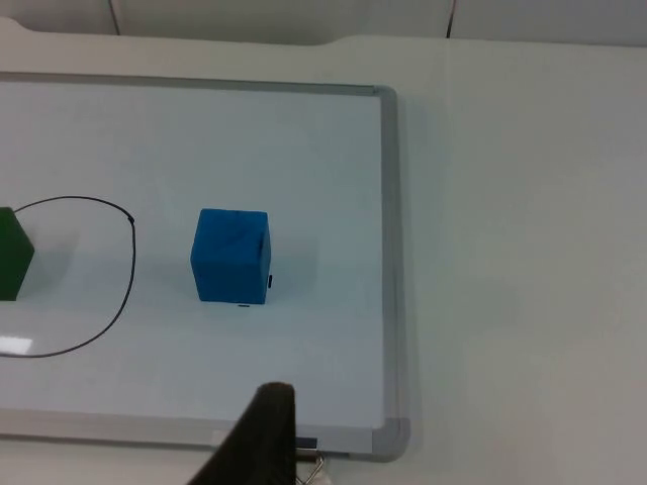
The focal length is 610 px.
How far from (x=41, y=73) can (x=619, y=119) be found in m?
0.59

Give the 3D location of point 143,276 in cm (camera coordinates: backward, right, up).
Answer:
(-47.9, -13.9, -1.3)

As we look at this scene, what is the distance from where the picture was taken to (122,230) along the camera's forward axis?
1.672ft

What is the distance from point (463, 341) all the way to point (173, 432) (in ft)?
0.69

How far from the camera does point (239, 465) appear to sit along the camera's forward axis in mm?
84

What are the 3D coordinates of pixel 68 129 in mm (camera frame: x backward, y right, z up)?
(-592, -242, 124)

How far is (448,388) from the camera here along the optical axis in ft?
1.38

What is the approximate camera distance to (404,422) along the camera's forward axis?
40.2cm

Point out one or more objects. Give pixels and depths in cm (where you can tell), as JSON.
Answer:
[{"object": "blue cube", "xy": [230, 256], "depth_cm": 42.7}, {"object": "green cube", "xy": [13, 254]}]

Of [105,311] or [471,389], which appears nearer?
[471,389]

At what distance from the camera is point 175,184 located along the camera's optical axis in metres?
0.55

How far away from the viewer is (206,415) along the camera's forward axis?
0.41 meters

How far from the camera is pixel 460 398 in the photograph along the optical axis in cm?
41.6

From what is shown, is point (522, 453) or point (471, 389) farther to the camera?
point (471, 389)

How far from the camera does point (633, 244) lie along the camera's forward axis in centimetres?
50.8

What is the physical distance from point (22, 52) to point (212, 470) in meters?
0.72

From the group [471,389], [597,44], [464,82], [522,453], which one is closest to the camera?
[522,453]

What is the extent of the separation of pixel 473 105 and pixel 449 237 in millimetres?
187
